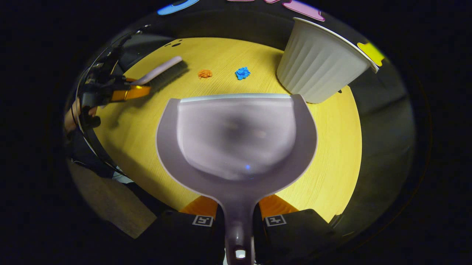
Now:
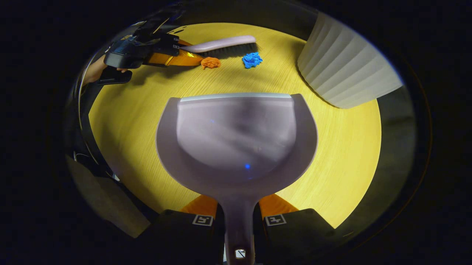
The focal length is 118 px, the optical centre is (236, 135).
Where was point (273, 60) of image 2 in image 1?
[258, 72]
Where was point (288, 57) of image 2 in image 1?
[270, 68]
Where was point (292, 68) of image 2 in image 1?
[273, 77]
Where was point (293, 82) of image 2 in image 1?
[274, 87]
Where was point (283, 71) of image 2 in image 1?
[266, 80]
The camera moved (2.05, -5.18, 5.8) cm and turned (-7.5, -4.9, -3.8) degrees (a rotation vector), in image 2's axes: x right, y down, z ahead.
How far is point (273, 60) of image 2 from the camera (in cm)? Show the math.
In image 1: (258, 72)
Lens distortion: too large to triangulate
Depth ≈ 19.7 cm
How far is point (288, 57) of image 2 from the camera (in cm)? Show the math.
In image 1: (270, 68)
Lens distortion: too large to triangulate
Depth ≈ 19.9 cm
